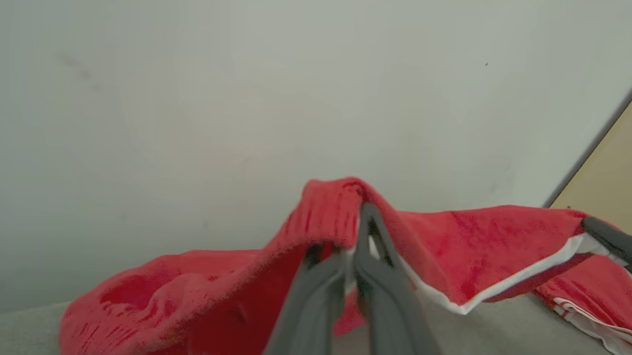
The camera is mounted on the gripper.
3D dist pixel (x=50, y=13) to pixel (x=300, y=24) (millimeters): 203
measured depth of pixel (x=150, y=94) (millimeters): 321
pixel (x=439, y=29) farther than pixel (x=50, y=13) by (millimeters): 199
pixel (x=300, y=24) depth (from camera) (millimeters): 359
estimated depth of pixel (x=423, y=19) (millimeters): 435
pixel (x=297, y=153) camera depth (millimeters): 440
